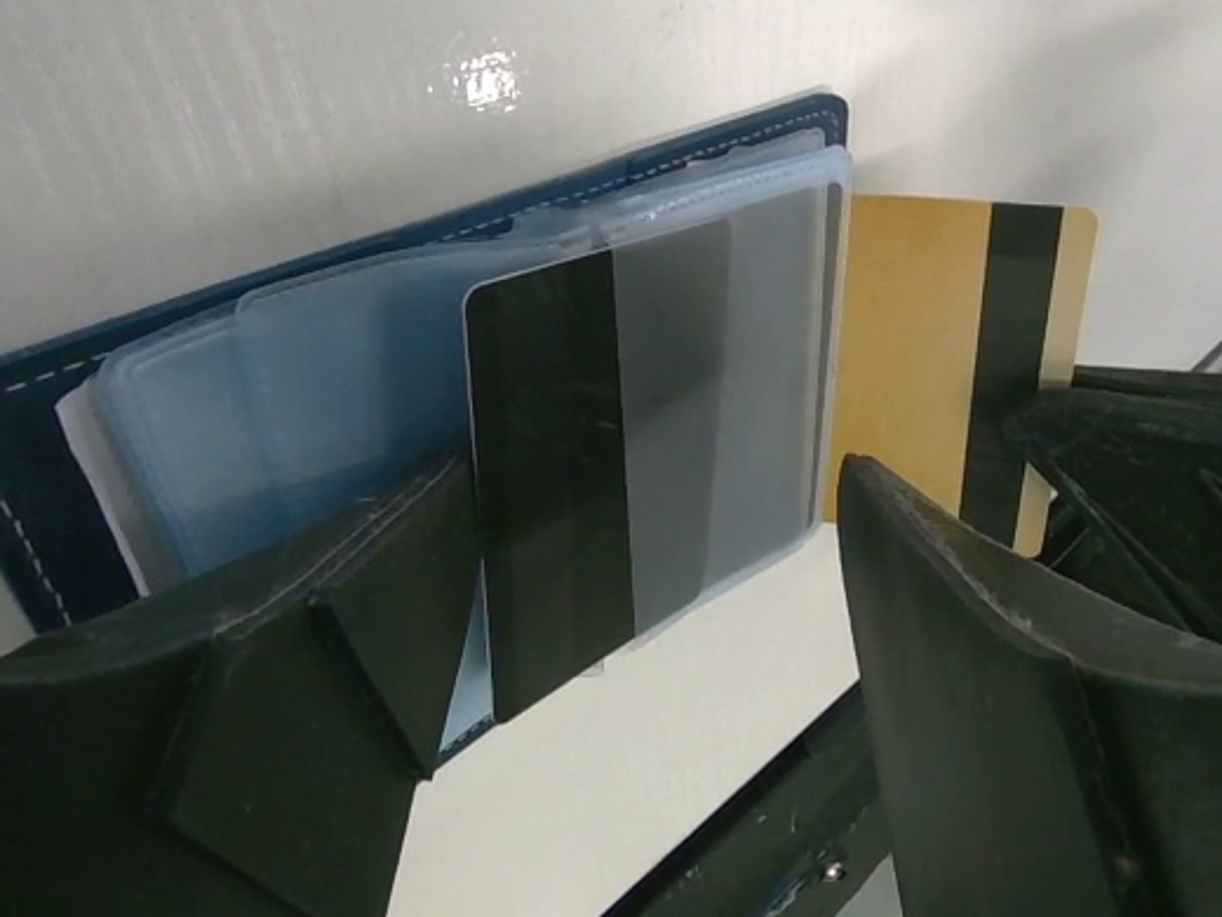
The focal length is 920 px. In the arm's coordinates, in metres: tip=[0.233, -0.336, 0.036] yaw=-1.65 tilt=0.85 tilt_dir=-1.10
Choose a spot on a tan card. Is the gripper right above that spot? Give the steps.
Tan card: pixel (955, 356)
Where the gripper would land: (608, 435)
Offset right in the picture ~ 0.075 m
Offset up in the picture ~ -0.003 m
Picture right, in the arm's axes = (cos(yaw), sin(yaw)) = (cos(-1.65), sin(-1.65)) = (-0.079, -0.997)
Picture up, in the arm's axes = (-sin(yaw), cos(yaw)) = (0.997, -0.079)
Move = offset right * picture right + offset up * picture up = 0.075 * (-0.079, -0.997) + (-0.003) * (0.997, -0.079) = (-0.009, -0.075) m
Target = tip + move = (0.233, -0.336) + (-0.009, -0.075) = (0.224, -0.411) m
Length of the move = sqrt((-0.009)**2 + (-0.075)**2) = 0.076 m
Lined up (within 0.02 m)? 0.076 >= 0.02, so no
